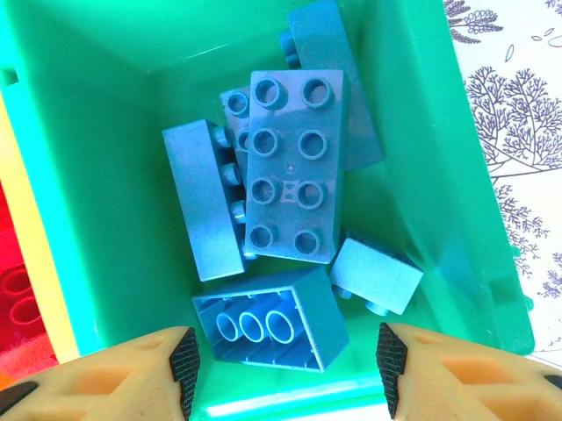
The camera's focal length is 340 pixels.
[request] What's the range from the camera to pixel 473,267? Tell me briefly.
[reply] Estimated at 8.4 cm.
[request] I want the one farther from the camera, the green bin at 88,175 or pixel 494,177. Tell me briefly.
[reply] The farther one is pixel 494,177.
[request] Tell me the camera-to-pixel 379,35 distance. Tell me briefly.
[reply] That's 10.3 cm.
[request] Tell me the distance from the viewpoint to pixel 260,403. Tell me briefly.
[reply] It's about 13.4 cm away.
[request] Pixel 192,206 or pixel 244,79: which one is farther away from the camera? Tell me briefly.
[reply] My answer is pixel 244,79.
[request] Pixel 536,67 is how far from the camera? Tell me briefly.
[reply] Roughly 14.7 cm from the viewpoint.
